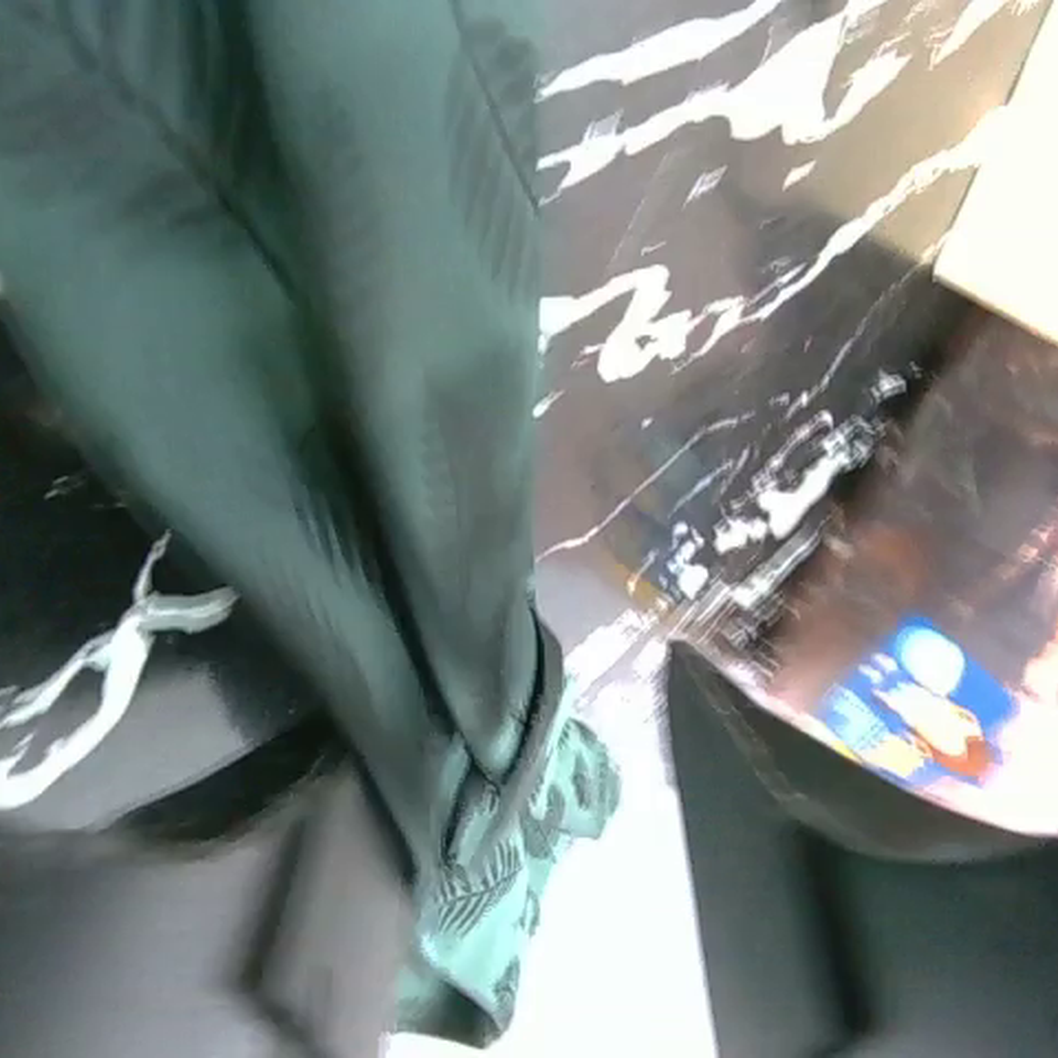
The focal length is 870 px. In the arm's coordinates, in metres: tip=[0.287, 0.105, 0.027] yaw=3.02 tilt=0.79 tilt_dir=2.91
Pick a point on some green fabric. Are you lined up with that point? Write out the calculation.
Green fabric: at (252, 219)
Spot straight below the gripper: (467, 584)
Offset right in the image ≈ -0.020 m
Offset up in the image ≈ 0.088 m
Image right, in the arm's axes = (cos(yaw), sin(yaw)) = (cos(3.02), sin(3.02)) = (-0.993, 0.121)
Image up, in the arm's axes = (-sin(yaw), cos(yaw)) = (-0.121, -0.993)
Move = offset right · image right + offset up · image up = -0.020 · (-0.993, 0.121) + 0.088 · (-0.121, -0.993) = (0.009, -0.090) m
New position = tip + move = (0.287, 0.105) + (0.009, -0.090) = (0.296, 0.015) m
Length of the move = √(0.009² + (-0.090)²) = 0.090 m
Lined up (within 0.02 m)? 0.090 ≥ 0.02, so no
